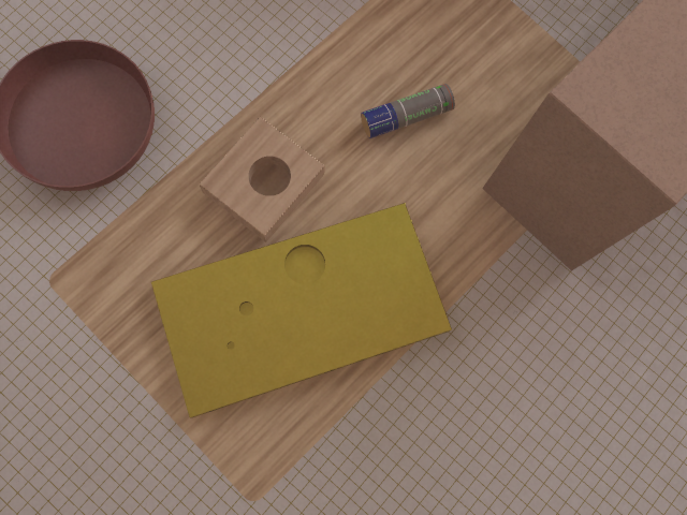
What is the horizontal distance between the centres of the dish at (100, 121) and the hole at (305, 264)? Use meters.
0.205
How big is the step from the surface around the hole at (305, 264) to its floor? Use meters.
0.006
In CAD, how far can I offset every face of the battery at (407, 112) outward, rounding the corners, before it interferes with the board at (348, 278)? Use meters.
0.057
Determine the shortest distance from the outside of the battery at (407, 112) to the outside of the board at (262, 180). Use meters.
0.044
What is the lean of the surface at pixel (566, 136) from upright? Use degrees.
0
